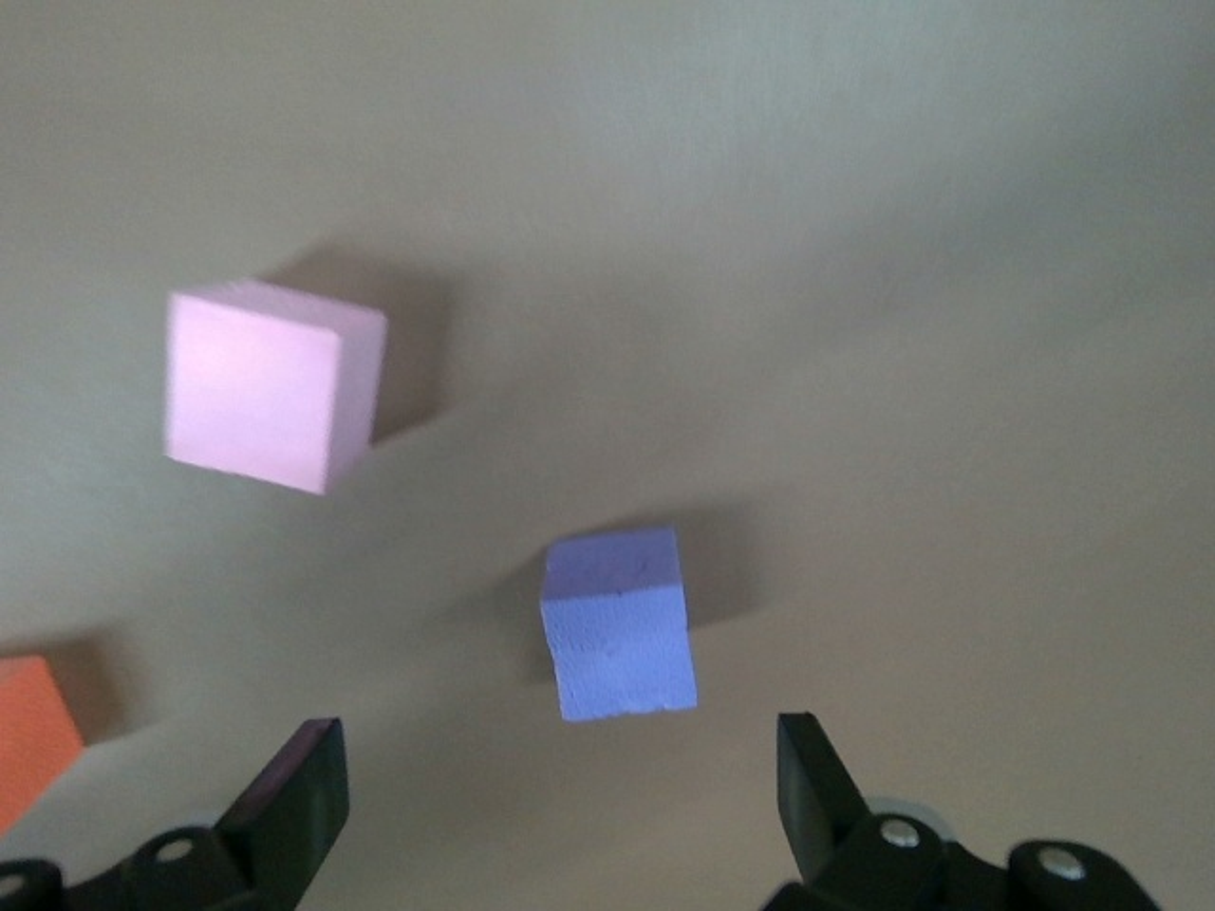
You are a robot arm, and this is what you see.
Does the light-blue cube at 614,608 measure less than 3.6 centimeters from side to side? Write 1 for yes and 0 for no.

0

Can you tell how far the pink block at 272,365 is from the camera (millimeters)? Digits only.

268

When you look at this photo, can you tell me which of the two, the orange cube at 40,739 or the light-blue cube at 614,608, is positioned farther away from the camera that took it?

orange cube

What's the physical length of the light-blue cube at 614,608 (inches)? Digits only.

3.2

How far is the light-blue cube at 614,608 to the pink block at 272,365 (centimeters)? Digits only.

16.0

